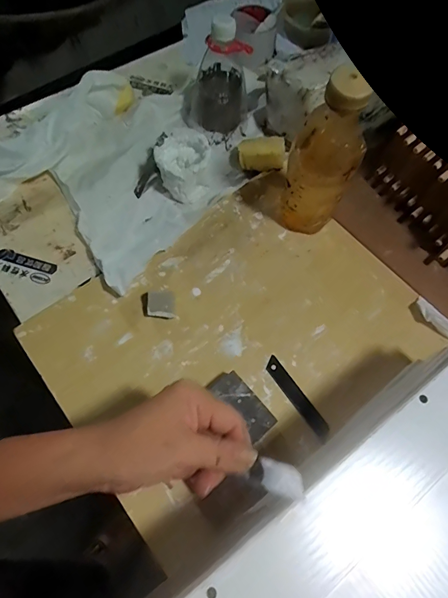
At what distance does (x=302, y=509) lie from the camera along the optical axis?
0.246 m

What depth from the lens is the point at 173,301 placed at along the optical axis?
1.485 ft

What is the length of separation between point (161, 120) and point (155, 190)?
0.131 metres

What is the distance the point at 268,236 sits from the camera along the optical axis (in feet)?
1.674

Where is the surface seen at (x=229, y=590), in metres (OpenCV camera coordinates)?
(0.003, 0.173, 0.230)

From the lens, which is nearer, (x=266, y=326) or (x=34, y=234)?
(x=266, y=326)

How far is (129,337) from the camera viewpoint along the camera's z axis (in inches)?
17.32

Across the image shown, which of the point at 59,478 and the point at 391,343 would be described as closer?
the point at 59,478

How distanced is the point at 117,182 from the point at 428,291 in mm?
433

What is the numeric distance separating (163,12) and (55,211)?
1.194 m

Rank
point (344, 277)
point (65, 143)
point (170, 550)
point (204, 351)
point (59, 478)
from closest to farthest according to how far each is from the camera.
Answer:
point (59, 478) < point (170, 550) < point (204, 351) < point (344, 277) < point (65, 143)

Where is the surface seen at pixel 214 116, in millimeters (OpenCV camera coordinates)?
(-14, -271, 578)

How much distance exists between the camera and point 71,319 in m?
0.446

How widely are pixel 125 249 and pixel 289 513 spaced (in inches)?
14.52

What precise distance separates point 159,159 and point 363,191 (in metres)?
0.284

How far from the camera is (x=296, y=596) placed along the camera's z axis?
0.228 metres

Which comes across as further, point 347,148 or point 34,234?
point 34,234

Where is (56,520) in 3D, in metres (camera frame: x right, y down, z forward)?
(-0.441, 0.582, 1.022)

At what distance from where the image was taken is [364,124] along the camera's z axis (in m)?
0.566

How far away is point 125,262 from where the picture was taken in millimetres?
488

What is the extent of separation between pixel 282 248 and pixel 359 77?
0.714 feet

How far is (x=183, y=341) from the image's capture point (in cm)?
44.1

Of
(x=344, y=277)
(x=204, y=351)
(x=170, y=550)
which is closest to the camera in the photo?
(x=170, y=550)
